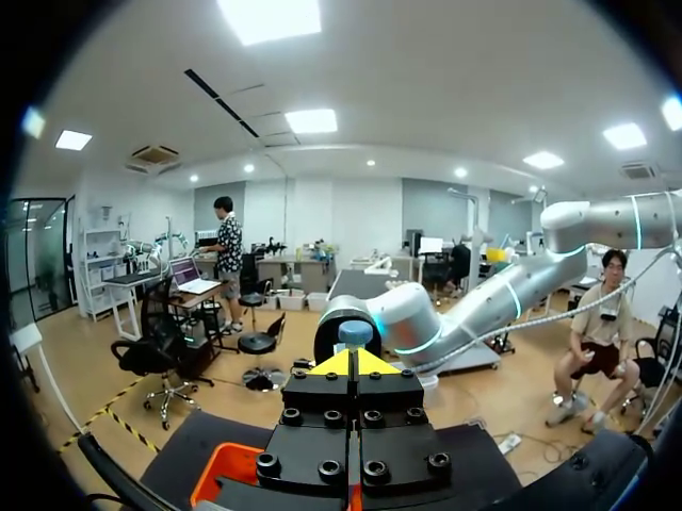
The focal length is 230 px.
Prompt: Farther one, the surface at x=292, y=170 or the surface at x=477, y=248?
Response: surface at x=292, y=170

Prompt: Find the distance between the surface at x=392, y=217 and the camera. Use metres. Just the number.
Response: 4.90

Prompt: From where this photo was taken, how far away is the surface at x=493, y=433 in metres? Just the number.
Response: 0.92

